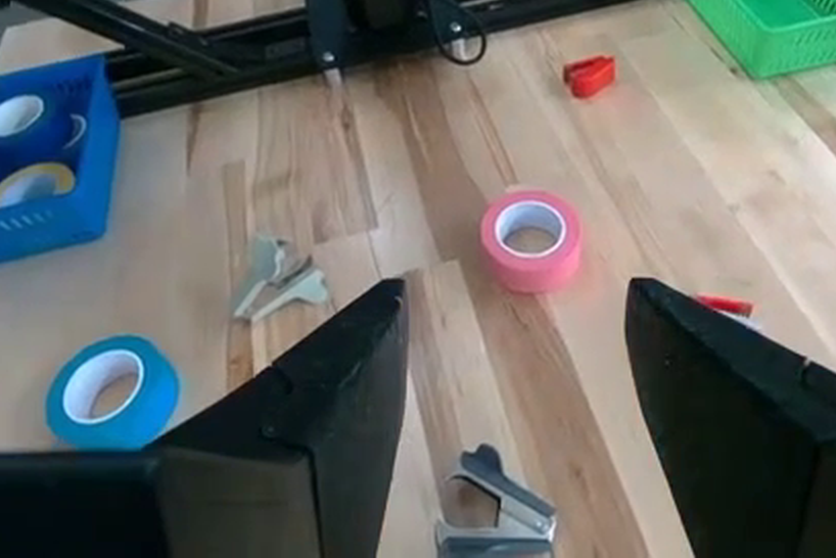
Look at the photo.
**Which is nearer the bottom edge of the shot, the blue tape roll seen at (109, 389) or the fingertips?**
The blue tape roll seen at (109, 389)

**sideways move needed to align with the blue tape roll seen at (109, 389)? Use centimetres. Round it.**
Left: 22 centimetres

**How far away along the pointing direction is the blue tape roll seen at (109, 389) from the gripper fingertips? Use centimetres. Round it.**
22 centimetres

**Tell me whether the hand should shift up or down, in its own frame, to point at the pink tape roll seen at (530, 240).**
Down

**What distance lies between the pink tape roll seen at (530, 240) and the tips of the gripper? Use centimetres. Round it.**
32 centimetres

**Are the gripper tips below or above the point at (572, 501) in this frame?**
Above

